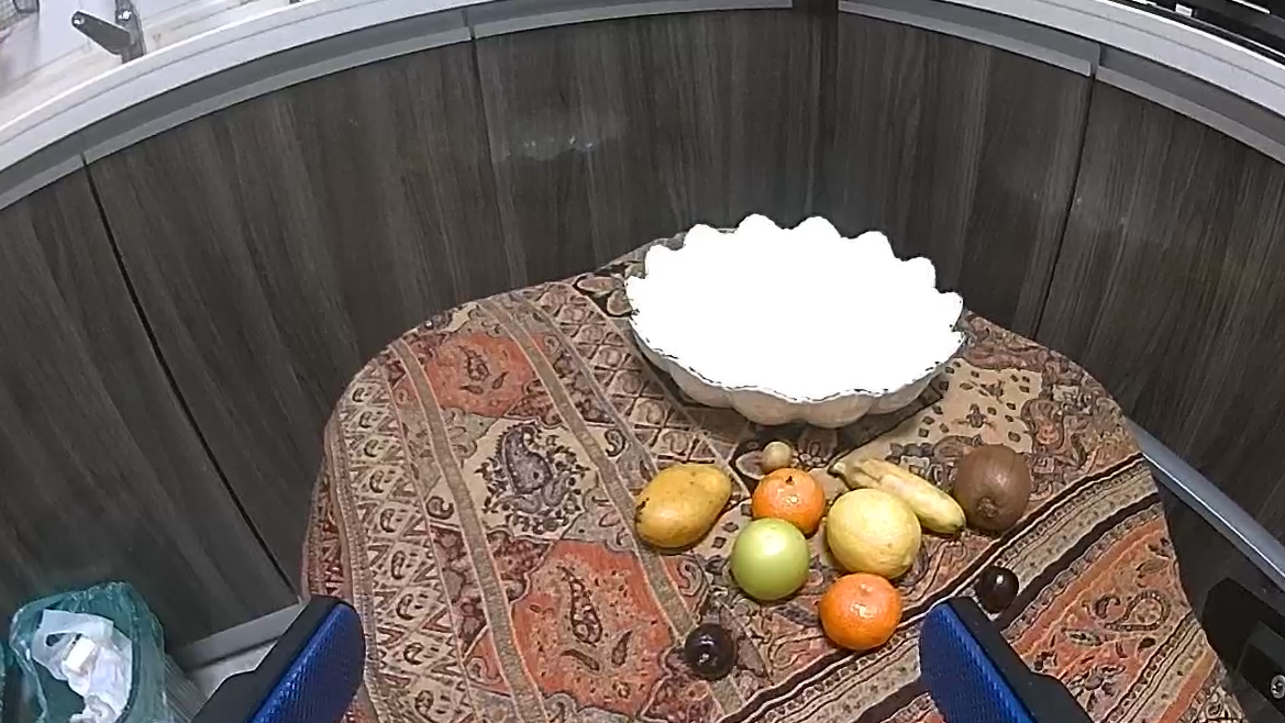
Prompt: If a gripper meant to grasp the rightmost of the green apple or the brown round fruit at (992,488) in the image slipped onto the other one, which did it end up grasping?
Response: the green apple

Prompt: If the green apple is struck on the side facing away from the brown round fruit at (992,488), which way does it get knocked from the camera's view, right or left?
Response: right

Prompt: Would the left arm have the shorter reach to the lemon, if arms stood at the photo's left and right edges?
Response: no

